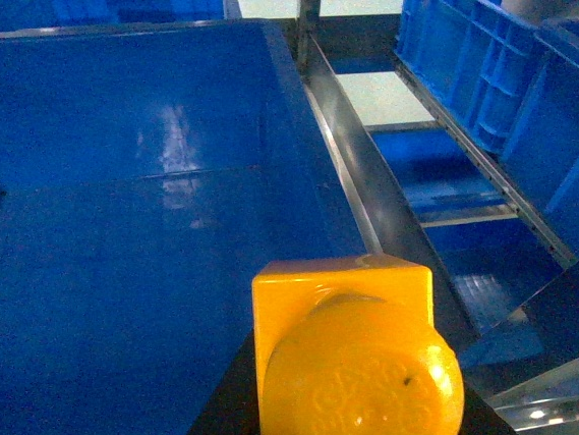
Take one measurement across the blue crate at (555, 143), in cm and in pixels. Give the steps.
Real span ≈ 21.6 cm
Edges: (555, 20), (555, 229)
Span in the image = 229 - 20 = 209 px
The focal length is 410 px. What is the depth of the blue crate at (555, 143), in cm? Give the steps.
Depth = focal length * real span / span in the image = 410 * 21.6 / 209 = 42.4 cm
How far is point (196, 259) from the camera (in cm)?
41.7
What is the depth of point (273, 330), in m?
0.073
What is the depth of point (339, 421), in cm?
6.0
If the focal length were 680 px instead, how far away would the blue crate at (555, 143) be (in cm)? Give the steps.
Depth = focal length * real span / span in the image = 680 * 21.6 / 209 = 70.3 cm
